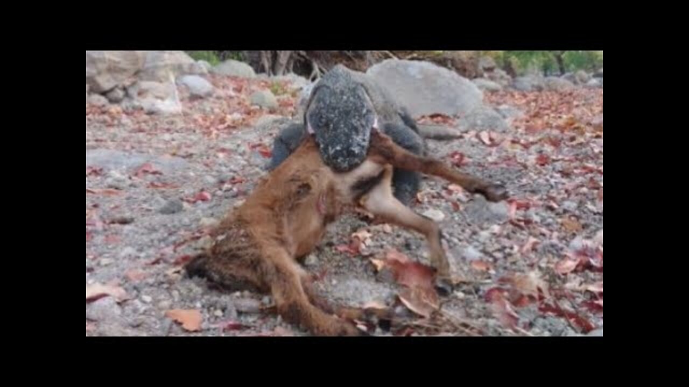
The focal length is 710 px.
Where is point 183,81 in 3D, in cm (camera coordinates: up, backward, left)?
(89, -563, 128)

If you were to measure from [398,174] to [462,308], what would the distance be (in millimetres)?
730

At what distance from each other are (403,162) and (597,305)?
809 mm

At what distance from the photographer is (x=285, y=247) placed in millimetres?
2398

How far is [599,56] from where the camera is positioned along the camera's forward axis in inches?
122

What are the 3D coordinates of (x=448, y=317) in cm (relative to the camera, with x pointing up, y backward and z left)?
(-38, -215, -32)

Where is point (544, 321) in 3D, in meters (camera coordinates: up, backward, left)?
(-0.39, -2.15, -0.61)

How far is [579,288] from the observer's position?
2.29 metres

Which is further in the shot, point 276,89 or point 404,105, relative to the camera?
point 276,89

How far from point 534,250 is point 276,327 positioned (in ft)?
3.24

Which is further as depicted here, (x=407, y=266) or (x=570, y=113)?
(x=570, y=113)

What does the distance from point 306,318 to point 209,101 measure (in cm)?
344

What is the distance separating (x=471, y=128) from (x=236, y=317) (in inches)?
92.5

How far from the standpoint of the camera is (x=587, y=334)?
2.07 meters

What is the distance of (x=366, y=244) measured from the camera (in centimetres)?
267

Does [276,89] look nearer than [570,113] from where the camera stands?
No

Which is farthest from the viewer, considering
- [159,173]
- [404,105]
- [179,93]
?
[179,93]

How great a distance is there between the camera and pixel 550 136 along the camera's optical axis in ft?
12.4

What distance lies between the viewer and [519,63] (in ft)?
18.4

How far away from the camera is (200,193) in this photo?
3.26 m

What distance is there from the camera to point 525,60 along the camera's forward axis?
211 inches

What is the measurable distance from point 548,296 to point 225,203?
1478 mm

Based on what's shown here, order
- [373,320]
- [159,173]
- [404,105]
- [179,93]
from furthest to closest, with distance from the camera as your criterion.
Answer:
[179,93], [404,105], [159,173], [373,320]
